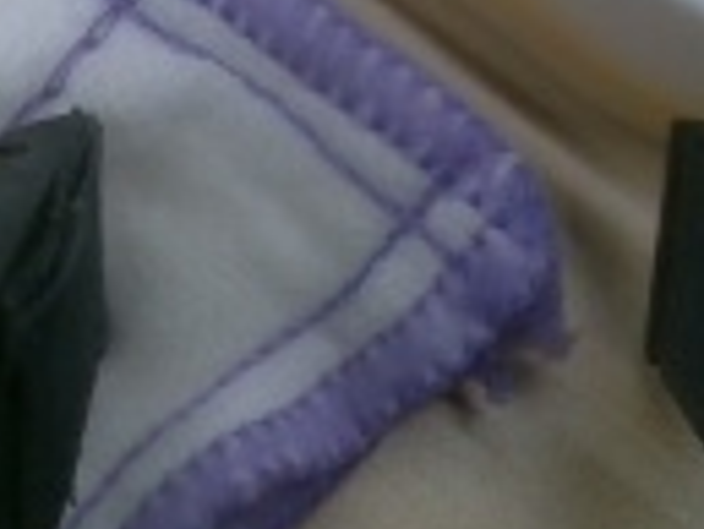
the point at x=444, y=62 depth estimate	0.124 m
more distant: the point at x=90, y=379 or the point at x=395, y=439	the point at x=395, y=439
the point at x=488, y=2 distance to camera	0.120 m
